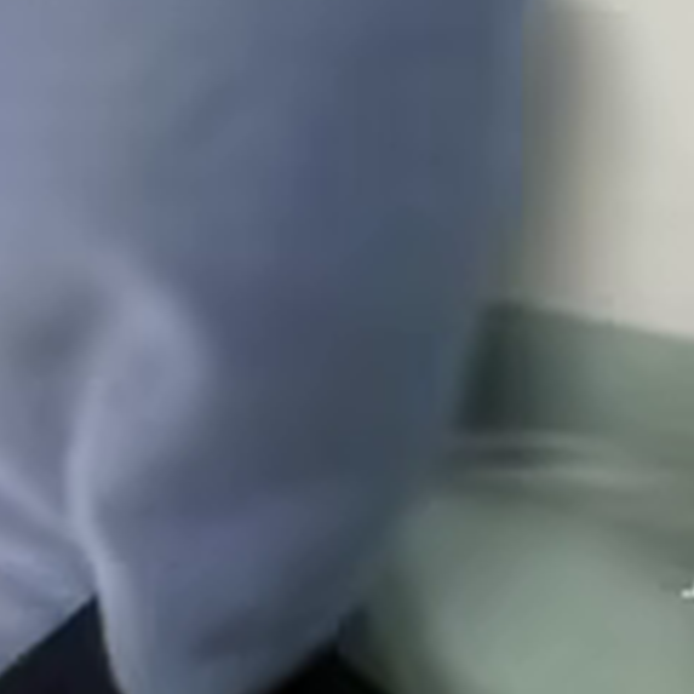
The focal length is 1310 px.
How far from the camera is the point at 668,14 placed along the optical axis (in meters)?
0.127

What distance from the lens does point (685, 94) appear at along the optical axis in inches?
5.08

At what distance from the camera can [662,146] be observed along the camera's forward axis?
0.436 ft

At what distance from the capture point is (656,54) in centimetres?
13.0

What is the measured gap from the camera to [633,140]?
135 millimetres
